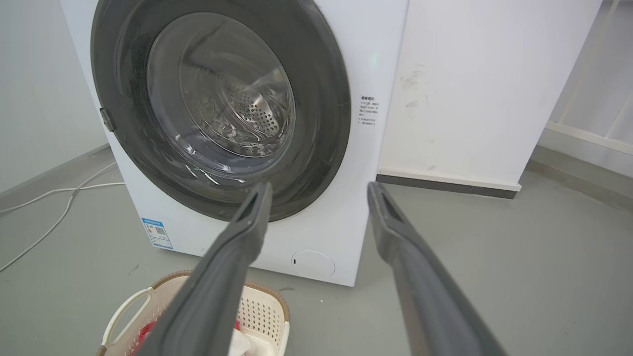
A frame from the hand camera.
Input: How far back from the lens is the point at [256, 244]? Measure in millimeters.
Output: It's about 90 millimeters away.
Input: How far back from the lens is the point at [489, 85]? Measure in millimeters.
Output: It's about 859 millimeters away.
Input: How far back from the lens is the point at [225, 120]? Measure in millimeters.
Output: It's about 528 millimeters away.
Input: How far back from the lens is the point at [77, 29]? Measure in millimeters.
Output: It's about 433 millimeters away.
